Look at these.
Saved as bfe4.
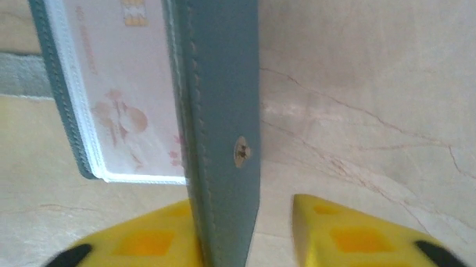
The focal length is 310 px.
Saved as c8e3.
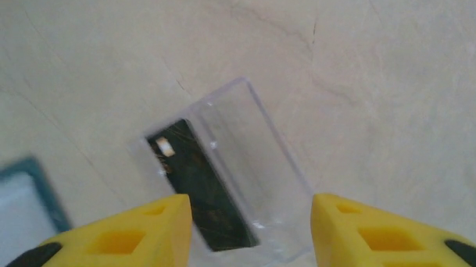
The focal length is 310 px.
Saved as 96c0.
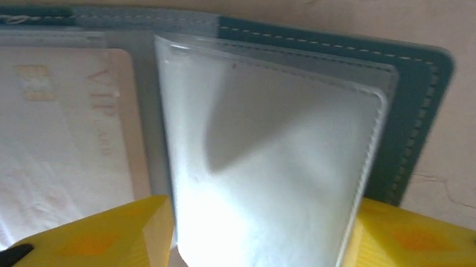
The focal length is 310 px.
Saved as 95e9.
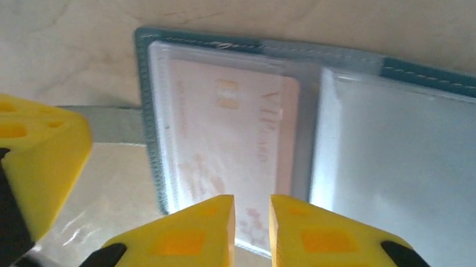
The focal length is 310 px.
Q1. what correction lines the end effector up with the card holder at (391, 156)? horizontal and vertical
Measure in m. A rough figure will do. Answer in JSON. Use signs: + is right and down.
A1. {"right_m": 0.05, "down_m": -0.01}

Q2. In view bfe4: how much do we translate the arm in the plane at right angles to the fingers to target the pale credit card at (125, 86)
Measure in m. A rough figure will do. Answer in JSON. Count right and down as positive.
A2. {"right_m": -0.05, "down_m": -0.02}

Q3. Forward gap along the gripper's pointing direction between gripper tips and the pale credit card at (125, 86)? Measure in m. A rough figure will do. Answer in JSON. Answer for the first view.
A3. {"result_m": 0.05}

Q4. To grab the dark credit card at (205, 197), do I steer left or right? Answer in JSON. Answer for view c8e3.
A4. {"result": "left"}

